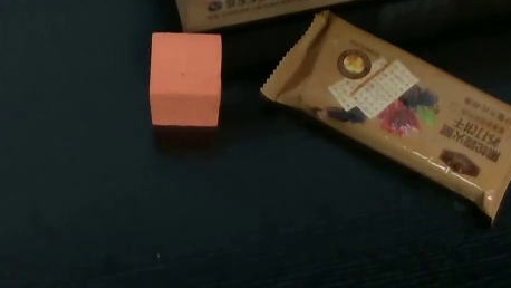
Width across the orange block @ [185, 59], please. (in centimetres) 3.5 cm
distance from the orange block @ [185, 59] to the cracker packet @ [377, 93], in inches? 4.0 in
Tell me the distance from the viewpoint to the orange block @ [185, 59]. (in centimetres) 33.6 cm
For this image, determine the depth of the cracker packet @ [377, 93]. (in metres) 0.351 m
